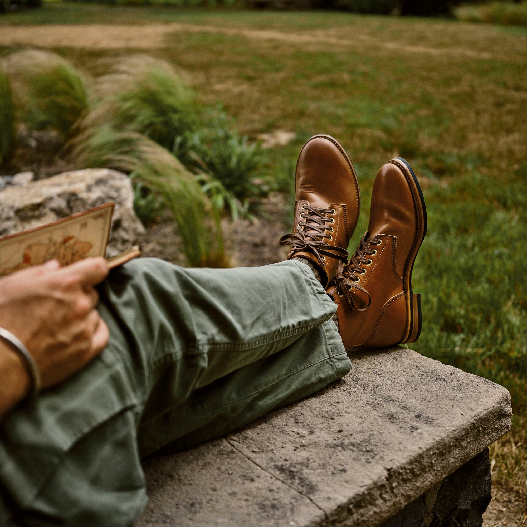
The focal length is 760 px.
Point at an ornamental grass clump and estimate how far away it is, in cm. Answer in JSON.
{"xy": [161, 185], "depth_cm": 167.8}
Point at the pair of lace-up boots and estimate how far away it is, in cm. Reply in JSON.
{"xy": [377, 250], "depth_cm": 117.6}
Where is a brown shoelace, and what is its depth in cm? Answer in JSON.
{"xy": [354, 269], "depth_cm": 115.7}
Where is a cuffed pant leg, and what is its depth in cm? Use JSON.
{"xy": [250, 391], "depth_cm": 94.6}
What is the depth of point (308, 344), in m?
1.014
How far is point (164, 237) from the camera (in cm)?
187.4
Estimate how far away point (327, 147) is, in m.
1.361
